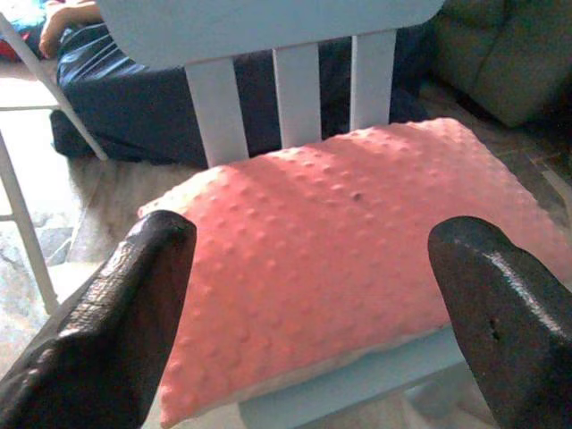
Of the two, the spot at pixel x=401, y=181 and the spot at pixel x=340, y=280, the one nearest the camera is the spot at pixel x=340, y=280.
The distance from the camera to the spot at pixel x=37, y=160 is 885 mm.
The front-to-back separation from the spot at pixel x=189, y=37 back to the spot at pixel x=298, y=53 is 47 mm.
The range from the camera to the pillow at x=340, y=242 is 315 mm.
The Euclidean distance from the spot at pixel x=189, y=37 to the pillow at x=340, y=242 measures 220 mm.
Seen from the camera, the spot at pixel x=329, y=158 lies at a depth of 371 mm.
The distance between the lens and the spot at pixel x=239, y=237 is 309 mm.
